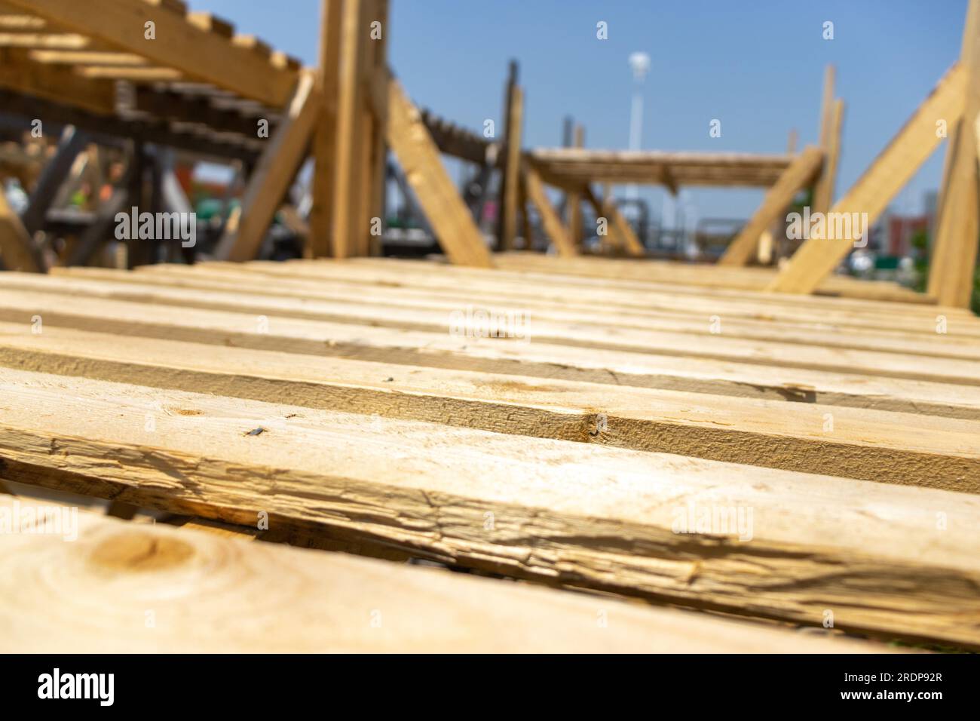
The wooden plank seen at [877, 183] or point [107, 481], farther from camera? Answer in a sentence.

In terms of distance to the camera, between the wooden plank seen at [877, 183] and point [107, 481] the larger belongs to the wooden plank seen at [877, 183].

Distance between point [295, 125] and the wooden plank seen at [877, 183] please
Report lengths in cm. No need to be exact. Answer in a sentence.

The estimated distance from the wooden plank seen at [877, 183] to point [295, 125] is 171 cm.

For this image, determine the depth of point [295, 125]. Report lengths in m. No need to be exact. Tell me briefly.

The z-distance from the camera to point [295, 125] is 3.27 m.

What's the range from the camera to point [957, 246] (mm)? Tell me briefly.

The range from the camera to point [957, 246] is 2887 mm.

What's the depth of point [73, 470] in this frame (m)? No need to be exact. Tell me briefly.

The camera sees point [73, 470] at a depth of 1.44 m.

